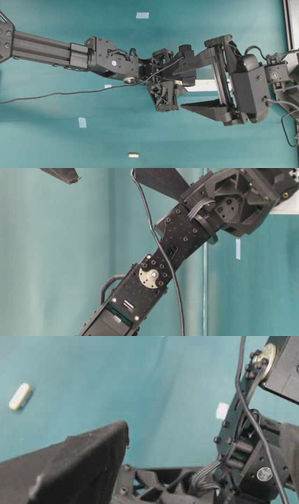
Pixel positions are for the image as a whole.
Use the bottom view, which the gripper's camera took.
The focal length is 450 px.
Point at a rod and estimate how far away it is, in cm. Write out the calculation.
Position in the image: (20, 395)
Endpoints: (12, 410), (30, 384)
Span in the image = sqrt((30 - 12)**2 + (410 - 384)**2) = 32 px
Physical span ~ 2.9 cm
Distance = focal length * physical span / span in the image = 450 * 2.9 / 32 = 40.8 cm
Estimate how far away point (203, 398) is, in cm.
45.7
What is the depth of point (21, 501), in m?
0.087
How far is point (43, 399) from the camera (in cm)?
40.6
